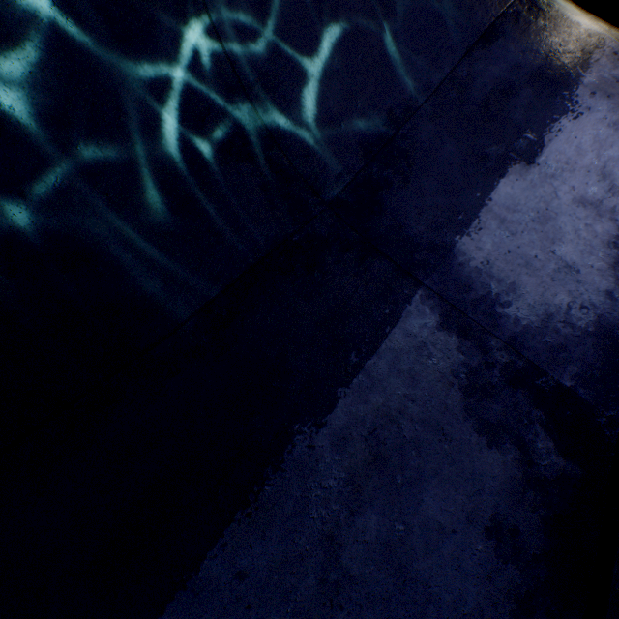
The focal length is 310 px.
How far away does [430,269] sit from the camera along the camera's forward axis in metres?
2.38

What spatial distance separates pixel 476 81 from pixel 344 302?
2466 mm

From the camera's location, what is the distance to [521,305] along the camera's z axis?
2299 mm

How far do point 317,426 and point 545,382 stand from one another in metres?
1.62

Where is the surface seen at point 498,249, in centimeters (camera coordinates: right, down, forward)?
(148, -47, 243)

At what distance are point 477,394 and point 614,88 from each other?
10.2 feet

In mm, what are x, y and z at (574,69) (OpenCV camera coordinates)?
(2416, -2187, 2816)

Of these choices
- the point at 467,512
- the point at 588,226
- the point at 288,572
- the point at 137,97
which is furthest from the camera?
the point at 588,226

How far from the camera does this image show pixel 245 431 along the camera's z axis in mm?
1626

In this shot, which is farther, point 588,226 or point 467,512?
point 588,226

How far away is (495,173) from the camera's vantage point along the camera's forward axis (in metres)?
2.62

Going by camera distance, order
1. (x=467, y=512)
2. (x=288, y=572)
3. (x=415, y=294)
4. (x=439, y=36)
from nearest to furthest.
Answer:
(x=288, y=572), (x=467, y=512), (x=415, y=294), (x=439, y=36)

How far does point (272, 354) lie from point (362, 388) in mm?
581

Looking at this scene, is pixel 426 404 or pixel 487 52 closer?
pixel 426 404

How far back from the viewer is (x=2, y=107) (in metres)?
1.45

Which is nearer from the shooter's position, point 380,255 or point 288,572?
point 288,572

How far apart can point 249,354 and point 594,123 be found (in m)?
3.50

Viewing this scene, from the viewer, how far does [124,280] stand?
1.71 meters

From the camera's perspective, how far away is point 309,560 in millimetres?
1402

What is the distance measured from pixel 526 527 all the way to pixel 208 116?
3.09 m

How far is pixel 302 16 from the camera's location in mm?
2322

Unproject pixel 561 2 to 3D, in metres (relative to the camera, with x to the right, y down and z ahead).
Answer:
(2.70, -3.29, 3.31)

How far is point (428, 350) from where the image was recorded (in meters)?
2.08
